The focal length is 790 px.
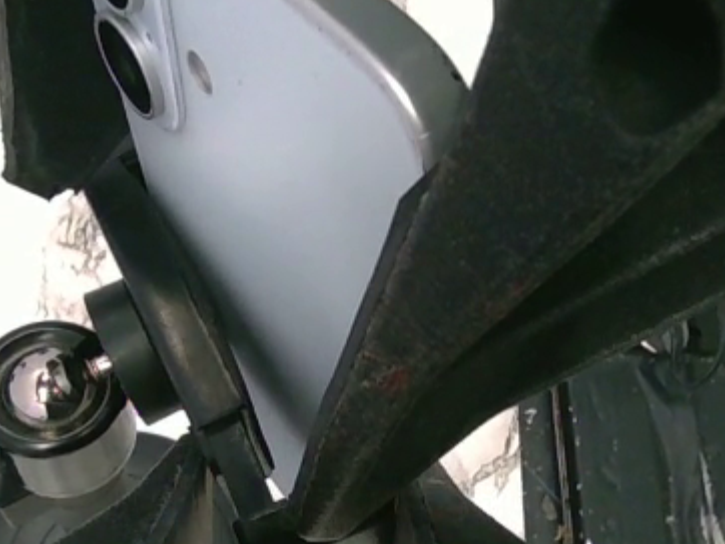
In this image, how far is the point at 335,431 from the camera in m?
0.087

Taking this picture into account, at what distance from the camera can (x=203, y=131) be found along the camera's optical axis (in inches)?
4.27

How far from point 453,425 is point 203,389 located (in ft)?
0.150

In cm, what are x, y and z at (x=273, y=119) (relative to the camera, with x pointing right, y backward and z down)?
(-1.0, -9.0, -1.7)

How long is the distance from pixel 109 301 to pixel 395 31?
87 mm

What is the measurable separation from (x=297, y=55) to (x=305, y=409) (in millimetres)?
59

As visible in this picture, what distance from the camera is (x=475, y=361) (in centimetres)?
8.4

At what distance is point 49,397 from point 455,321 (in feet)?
0.308

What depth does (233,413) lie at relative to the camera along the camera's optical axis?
122 millimetres

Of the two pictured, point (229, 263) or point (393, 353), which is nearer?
point (393, 353)

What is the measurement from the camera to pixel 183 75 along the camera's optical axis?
0.104 m

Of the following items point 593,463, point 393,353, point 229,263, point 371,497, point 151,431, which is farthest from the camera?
point 593,463

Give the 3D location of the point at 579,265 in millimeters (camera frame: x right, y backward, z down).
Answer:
(22, -80, -1)

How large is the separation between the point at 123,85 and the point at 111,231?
0.030 meters

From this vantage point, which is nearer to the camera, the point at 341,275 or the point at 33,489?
the point at 341,275

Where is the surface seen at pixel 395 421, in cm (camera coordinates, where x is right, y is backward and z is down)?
(0.3, -8.1, 1.6)

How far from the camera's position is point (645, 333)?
3.91 inches

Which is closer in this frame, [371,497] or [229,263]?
[371,497]

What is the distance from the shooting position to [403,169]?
0.244ft

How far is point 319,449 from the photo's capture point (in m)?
0.091

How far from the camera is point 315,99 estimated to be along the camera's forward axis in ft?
0.266

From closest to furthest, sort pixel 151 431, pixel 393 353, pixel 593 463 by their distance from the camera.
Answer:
pixel 393 353 < pixel 151 431 < pixel 593 463

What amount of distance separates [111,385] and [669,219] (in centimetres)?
10.0
